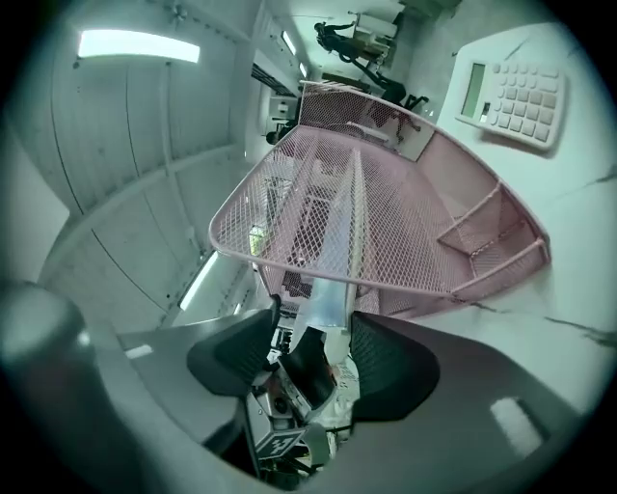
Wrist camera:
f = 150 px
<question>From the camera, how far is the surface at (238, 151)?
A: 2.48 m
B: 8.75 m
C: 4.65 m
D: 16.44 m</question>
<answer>A</answer>
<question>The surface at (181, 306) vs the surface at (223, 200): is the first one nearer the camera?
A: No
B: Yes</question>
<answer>B</answer>
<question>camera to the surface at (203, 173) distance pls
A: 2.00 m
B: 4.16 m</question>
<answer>A</answer>
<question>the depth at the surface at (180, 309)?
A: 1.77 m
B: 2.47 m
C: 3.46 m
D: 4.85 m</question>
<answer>A</answer>
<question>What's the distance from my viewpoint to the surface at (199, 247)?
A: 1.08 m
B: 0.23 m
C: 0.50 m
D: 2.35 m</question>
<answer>D</answer>
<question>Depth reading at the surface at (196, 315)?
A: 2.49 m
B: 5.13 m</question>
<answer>A</answer>
